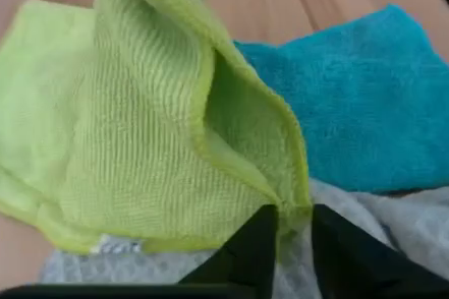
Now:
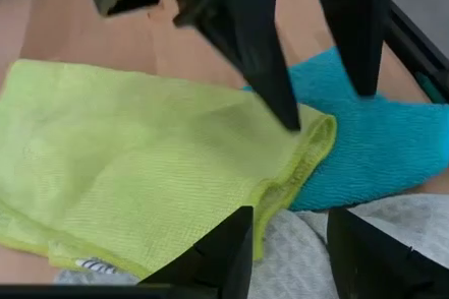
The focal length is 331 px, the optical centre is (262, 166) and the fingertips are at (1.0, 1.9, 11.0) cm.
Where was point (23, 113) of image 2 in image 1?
[29, 57]
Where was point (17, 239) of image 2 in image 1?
[6, 203]
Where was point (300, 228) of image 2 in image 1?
[359, 211]
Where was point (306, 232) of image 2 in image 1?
[367, 217]
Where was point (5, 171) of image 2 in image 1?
[3, 125]
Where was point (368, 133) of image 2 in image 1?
[435, 106]
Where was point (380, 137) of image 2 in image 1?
out of view
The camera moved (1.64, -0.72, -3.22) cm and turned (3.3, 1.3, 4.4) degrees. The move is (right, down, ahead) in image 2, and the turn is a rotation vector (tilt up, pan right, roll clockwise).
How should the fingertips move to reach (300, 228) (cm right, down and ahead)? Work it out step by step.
In image 1: (359, 211)
Lens distortion: small
With the camera's turn undone = (359, 211) rotated by (-3.3, -1.3, -4.4) degrees = (356, 223)
Shift in x = 356 - 300 = 56 px
Pixels from centre = 356 - 262 = 94 px
Depth = (focal length * move right - pixels from centre * move ahead) / shift = (331 * 1.64 - 94 * (-3.22)) / 56 = (542.84 - (-302.68)) / 56 = 845.52 / 56 = 15.1 cm
Right of the camera = (x - centre x) * depth / focal length = (300 - 262) * 15.1 / 331 = 1.7 cm
Down from the camera = (y - centre y) * depth / focal length = (228 - 166) * 15.1 / 331 = 2.8 cm
From the fingertips = (right, down, depth) - fingertips = (1.7, 2.8, 15.1) - (1.0, 1.9, 11.0) = (0.7, 0.9, 4.1) cm
Between the fingers? no
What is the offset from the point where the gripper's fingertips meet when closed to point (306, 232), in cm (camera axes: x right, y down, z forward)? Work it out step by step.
In image 1: (367, 217)
Lens distortion: small
With the camera's turn undone = (367, 217) rotated by (-3.3, -1.3, -4.4) degrees = (364, 228)
Shift in x = 364 - 306 = 58 px
Pixels from centre = 364 - 262 = 102 px
Depth = (focal length * move right - pixels from centre * move ahead) / shift = (331 * 1.64 - 102 * (-3.22)) / 58 = (542.84 - (-328.44)) / 58 = 871.28 / 58 = 15.0 cm
Right of the camera = (x - centre x) * depth / focal length = (306 - 262) * 15.0 / 331 = 2.0 cm
Down from the camera = (y - centre y) * depth / focal length = (232 - 166) * 15.0 / 331 = 3.0 cm
From the fingertips = (right, down, depth) - fingertips = (2.0, 3.0, 15.0) - (1.0, 1.9, 11.0) = (1.0, 1.1, 4.0) cm
Between the fingers? no
